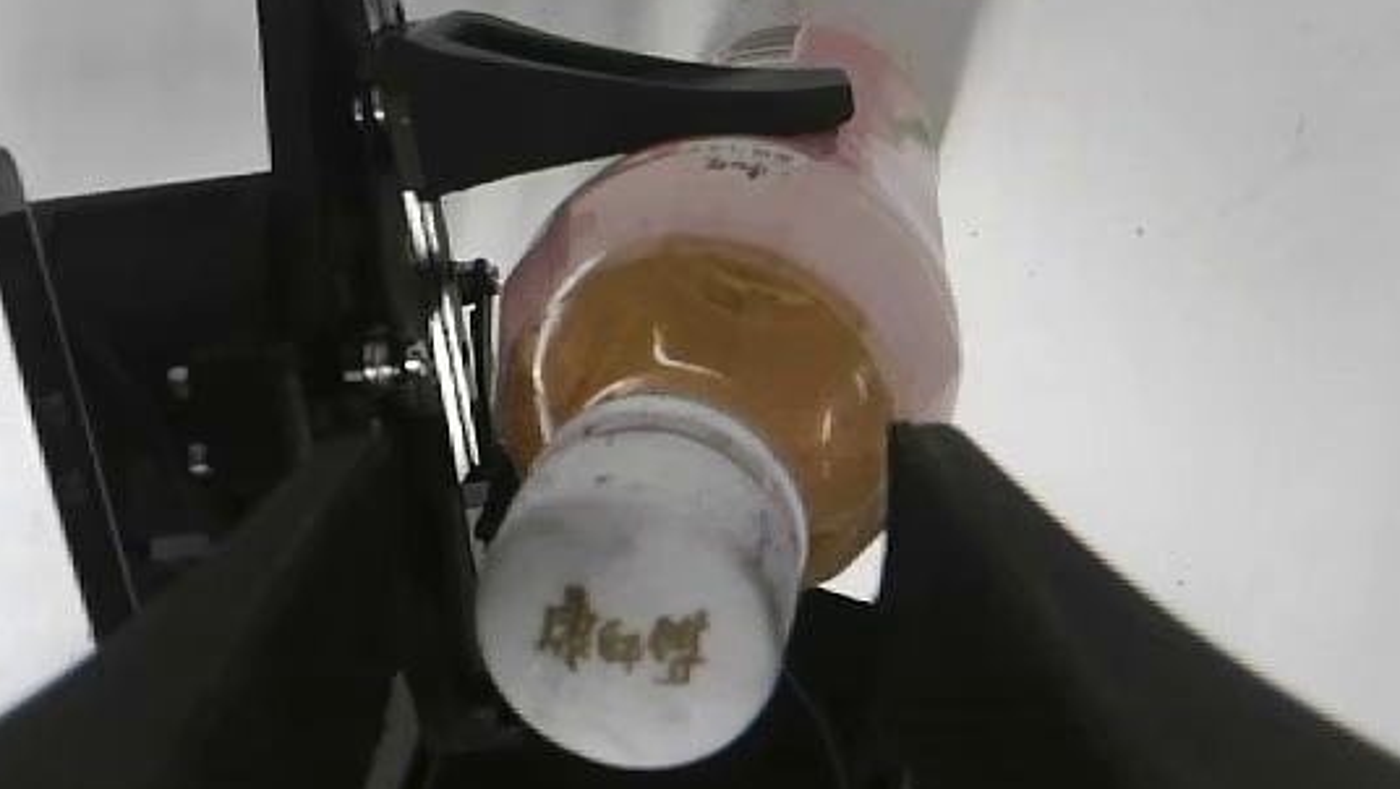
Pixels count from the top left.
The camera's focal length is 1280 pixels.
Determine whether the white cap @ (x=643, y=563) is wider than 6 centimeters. no
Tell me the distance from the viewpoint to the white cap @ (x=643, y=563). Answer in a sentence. The z-distance from the camera to the white cap @ (x=643, y=563) is 0.110 meters.
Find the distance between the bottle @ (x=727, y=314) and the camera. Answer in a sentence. The bottle @ (x=727, y=314) has a depth from the camera of 0.143 meters.
